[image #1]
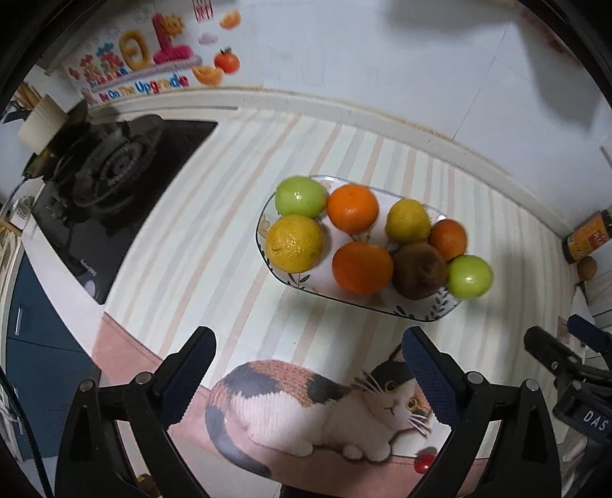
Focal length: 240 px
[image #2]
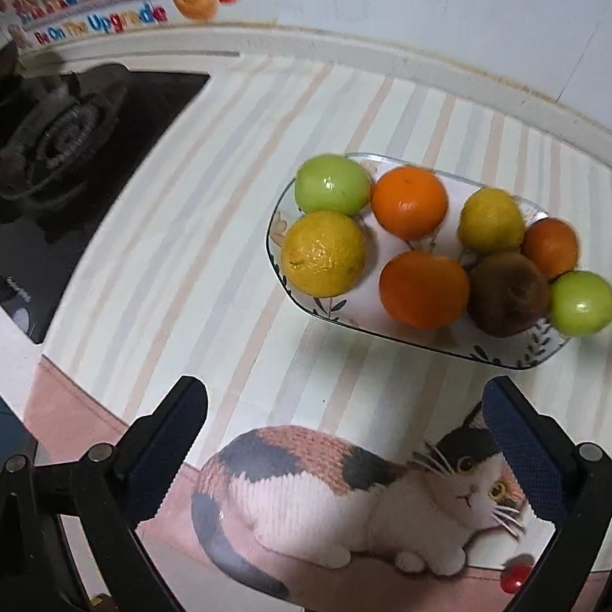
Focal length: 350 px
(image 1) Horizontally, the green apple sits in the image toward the right.
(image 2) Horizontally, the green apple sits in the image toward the right.
